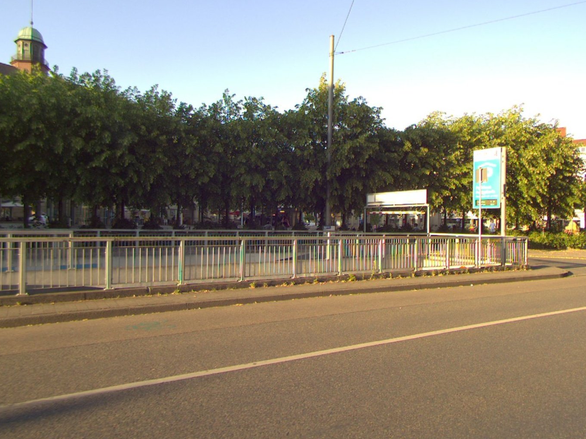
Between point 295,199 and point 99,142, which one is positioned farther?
point 295,199

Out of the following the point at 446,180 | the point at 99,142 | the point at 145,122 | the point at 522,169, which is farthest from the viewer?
the point at 522,169

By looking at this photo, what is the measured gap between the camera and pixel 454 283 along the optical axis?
11317 millimetres

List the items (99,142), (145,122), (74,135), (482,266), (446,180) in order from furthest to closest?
(446,180), (145,122), (99,142), (74,135), (482,266)

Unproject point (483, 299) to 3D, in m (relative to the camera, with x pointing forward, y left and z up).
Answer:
(8.65, -3.78, -1.52)

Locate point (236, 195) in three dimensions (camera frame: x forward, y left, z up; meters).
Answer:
(20.67, 2.79, 1.13)

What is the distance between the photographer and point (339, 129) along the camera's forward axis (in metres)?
21.4

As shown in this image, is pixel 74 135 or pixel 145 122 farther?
pixel 145 122

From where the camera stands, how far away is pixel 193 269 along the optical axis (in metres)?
12.5

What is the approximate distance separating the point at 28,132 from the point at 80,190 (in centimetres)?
290

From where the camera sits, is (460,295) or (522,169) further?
(522,169)

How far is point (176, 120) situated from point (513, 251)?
52.7ft

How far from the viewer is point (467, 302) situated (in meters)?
8.28

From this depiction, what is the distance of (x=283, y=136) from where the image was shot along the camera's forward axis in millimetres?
20486

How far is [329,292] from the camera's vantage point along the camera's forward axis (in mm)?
9102

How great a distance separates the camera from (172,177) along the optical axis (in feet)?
64.1

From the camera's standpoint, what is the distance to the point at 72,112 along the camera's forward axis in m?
17.7

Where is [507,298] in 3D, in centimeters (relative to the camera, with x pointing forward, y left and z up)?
(874, -430, -153)

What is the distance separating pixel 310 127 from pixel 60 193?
12.1m

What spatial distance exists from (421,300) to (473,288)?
2.45m

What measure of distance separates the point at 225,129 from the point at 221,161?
315 cm

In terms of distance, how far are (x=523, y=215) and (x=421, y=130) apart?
386 inches

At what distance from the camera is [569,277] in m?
13.0
